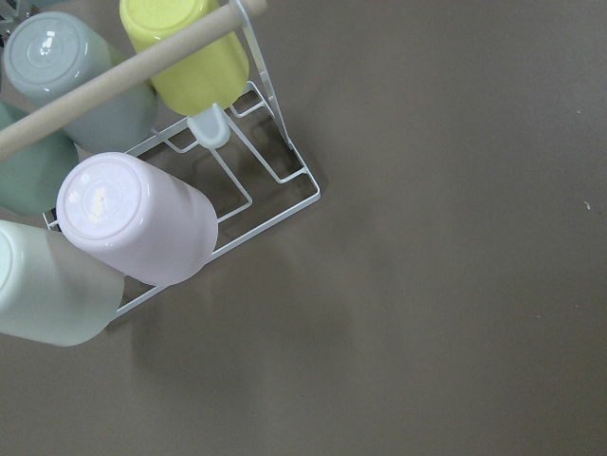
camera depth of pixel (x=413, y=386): 35.0 centimeters.
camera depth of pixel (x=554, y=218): 37.1 centimeters.
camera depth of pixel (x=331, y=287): 37.4 centimeters.
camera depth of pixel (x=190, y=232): 27.3 centimeters.
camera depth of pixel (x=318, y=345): 36.4 centimeters.
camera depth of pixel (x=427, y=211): 38.2 centimeters.
